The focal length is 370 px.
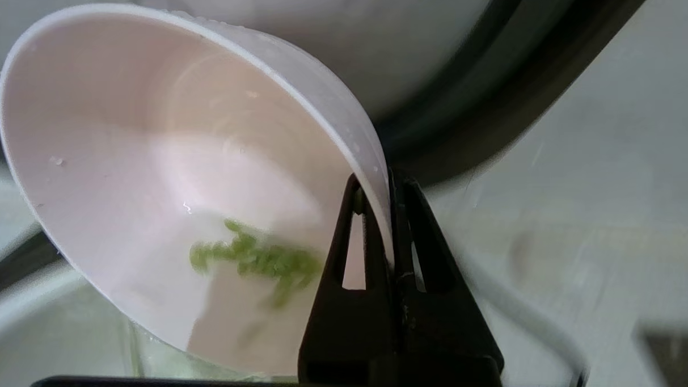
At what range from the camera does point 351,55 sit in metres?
0.267

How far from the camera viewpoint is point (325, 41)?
26.3 centimetres

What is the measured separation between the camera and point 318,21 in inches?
10.02

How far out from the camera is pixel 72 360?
0.306 m

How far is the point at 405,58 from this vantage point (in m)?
0.261

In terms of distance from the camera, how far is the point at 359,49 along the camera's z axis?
263 millimetres

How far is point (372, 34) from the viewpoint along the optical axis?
0.838 feet

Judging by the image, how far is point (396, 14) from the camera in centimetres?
24.6

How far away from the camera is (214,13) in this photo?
9.72 inches
